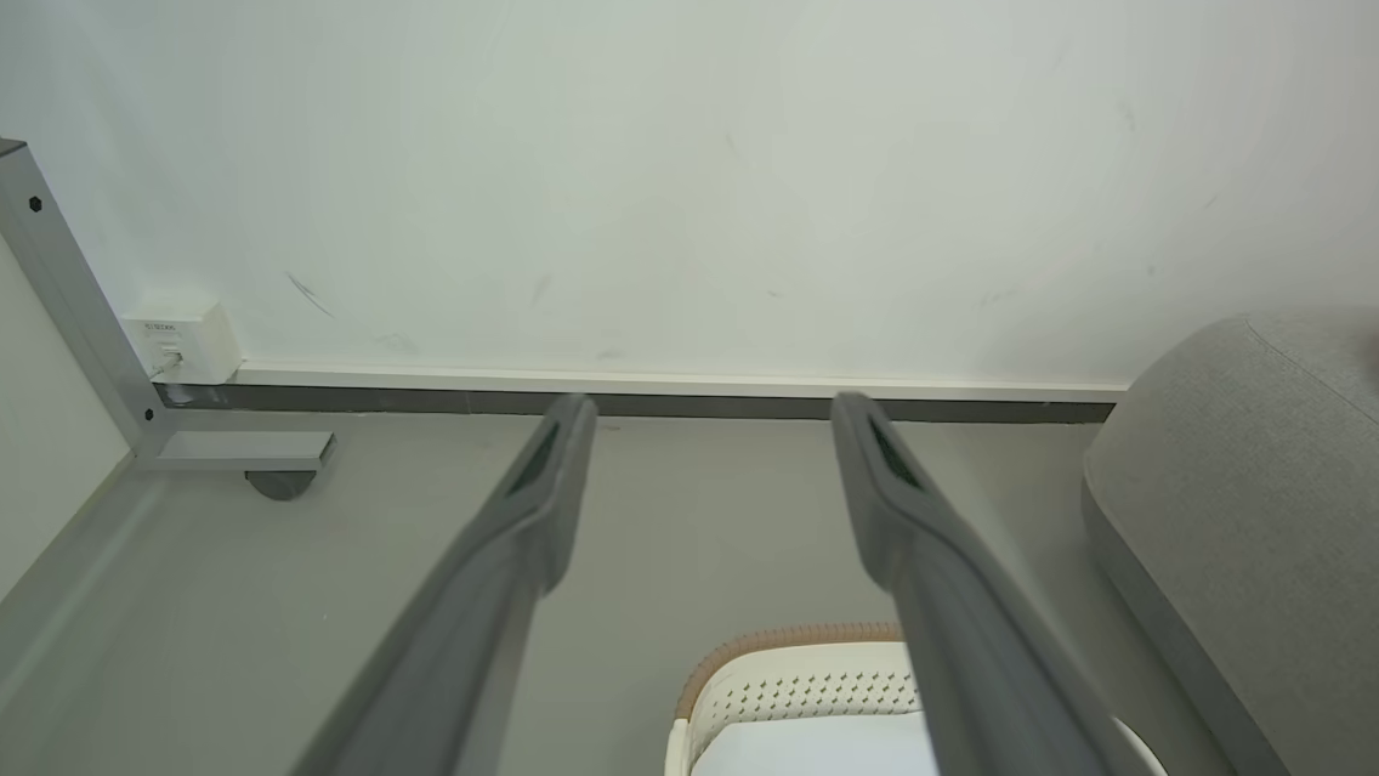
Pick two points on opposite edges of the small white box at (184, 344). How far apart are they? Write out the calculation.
Actual size: about 10.8 cm
Opposite edges: (163, 295), (201, 383)
Size in the image = sqrt((201 - 163)^2 + (383 - 295)^2) = 96 px
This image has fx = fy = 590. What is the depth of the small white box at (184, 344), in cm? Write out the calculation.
Depth = focal length * actual size / size in the image = 590 * 10.8 / 96 = 66.4 cm
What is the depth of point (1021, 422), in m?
0.888
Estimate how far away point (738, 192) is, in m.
0.654
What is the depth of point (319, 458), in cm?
61.9
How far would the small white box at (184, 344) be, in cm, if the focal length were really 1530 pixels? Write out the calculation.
Depth = focal length * actual size / size in the image = 1530 * 10.8 / 96 = 172.1 cm
